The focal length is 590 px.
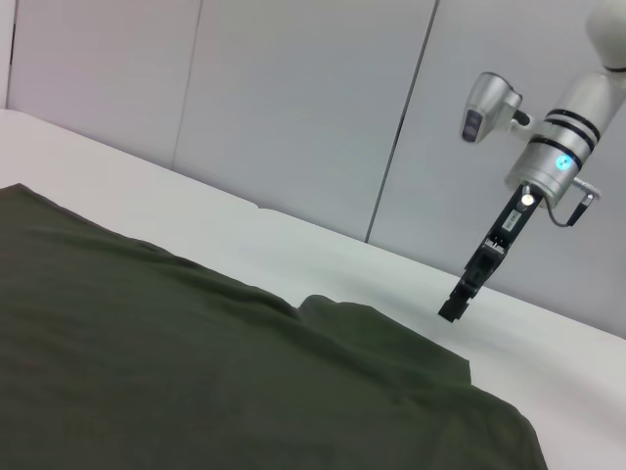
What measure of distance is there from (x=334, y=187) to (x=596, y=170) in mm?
362

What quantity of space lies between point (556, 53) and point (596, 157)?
0.468 feet

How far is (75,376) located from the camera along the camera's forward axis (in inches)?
16.79

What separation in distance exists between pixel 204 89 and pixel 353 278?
428mm

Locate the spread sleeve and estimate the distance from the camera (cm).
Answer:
(380, 328), 61.4 cm

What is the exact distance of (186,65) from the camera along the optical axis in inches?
38.38

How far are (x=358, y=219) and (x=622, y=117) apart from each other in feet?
1.237

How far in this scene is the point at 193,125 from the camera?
99.5 cm

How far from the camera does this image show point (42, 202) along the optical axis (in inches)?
28.44

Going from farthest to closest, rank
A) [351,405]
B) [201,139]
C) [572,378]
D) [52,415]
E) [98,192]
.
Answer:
1. [201,139]
2. [98,192]
3. [572,378]
4. [351,405]
5. [52,415]

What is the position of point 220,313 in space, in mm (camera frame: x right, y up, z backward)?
(-82, -72, -571)

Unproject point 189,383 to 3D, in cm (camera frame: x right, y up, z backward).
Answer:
(-8.8, -10.9, -45.2)

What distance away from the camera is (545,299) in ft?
2.757

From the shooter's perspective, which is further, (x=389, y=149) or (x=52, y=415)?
(x=389, y=149)

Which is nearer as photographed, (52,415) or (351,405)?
(52,415)

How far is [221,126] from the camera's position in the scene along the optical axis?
975mm

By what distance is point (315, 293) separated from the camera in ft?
2.229

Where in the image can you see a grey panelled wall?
(294, 97)

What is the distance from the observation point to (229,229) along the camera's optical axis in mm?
817
